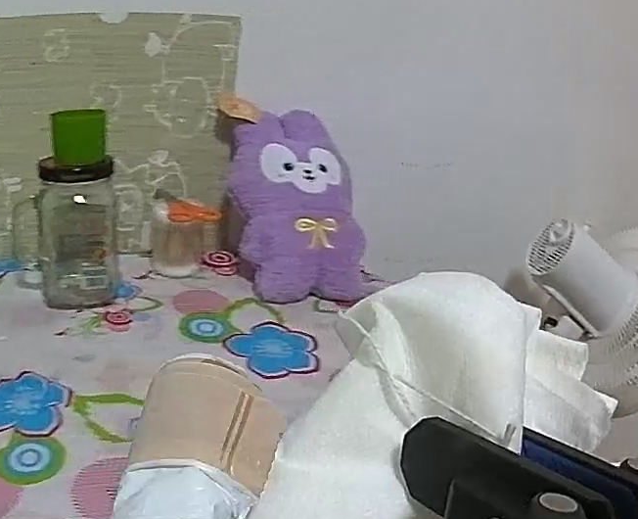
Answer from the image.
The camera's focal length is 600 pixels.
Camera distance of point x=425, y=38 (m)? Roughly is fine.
about 0.75 m
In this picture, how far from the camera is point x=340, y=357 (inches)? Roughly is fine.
about 21 in
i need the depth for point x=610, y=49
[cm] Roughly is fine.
about 86 cm
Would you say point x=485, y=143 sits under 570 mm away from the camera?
no
